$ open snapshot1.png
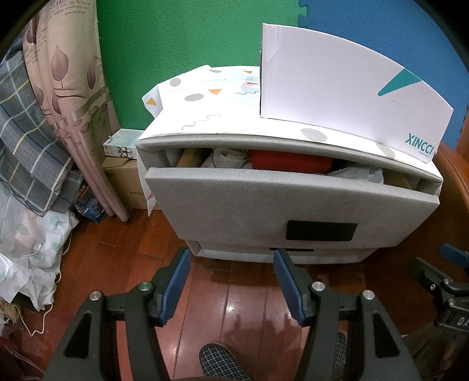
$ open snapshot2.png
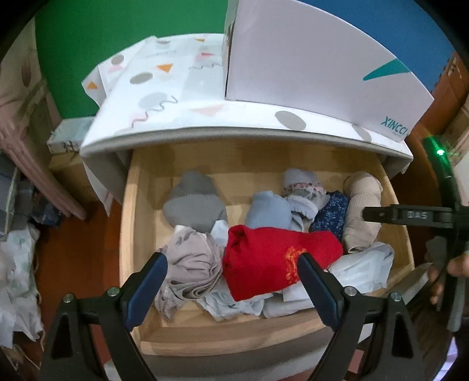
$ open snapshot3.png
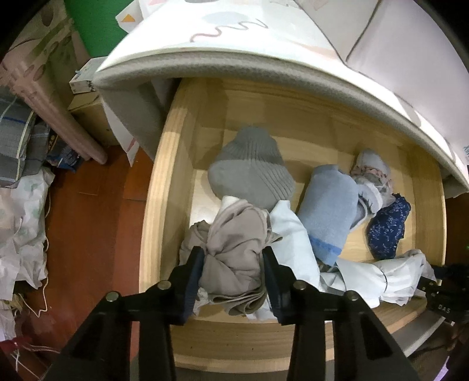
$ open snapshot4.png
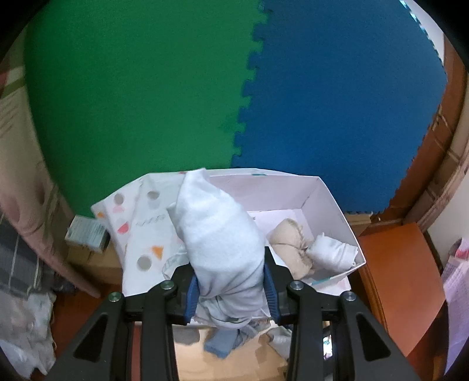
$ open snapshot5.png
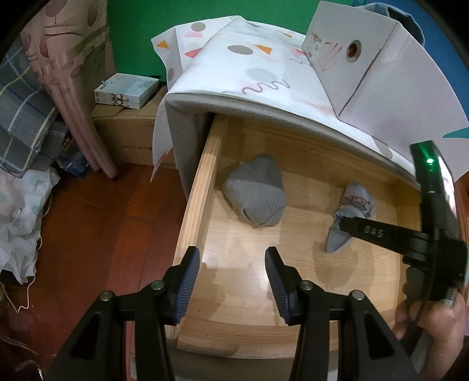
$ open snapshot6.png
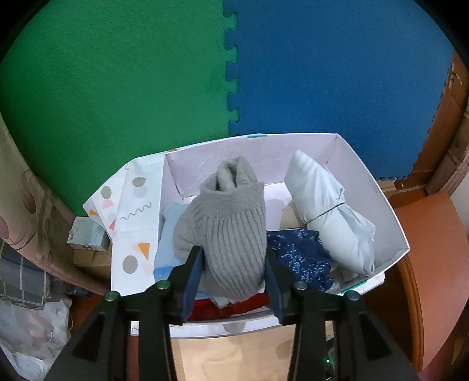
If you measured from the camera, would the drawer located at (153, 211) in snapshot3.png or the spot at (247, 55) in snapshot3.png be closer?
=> The spot at (247, 55) in snapshot3.png.
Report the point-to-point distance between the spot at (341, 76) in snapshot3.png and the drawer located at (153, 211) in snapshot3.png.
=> Approximately 13.9 centimetres.
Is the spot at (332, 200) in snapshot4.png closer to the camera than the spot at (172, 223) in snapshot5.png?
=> Yes.
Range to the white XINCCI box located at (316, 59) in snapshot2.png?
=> Approximately 10.7 centimetres.
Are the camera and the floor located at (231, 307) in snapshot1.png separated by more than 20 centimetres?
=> Yes.
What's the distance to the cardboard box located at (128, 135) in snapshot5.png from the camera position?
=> Approximately 43.5 centimetres.
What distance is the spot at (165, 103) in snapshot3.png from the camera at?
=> Approximately 13.5 centimetres.
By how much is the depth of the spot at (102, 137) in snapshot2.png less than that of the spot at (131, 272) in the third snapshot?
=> 33.5 centimetres.
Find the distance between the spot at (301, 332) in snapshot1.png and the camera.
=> Approximately 39.7 centimetres.
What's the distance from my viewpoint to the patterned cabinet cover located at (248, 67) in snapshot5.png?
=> Approximately 13.9 centimetres.
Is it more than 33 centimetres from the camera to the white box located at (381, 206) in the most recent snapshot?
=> No.
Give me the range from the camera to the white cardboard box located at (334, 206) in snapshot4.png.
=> Approximately 34.9 centimetres.
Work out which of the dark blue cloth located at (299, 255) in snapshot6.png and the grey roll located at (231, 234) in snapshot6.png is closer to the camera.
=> The grey roll.
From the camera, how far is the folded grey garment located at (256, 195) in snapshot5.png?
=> Approximately 19.9 centimetres.
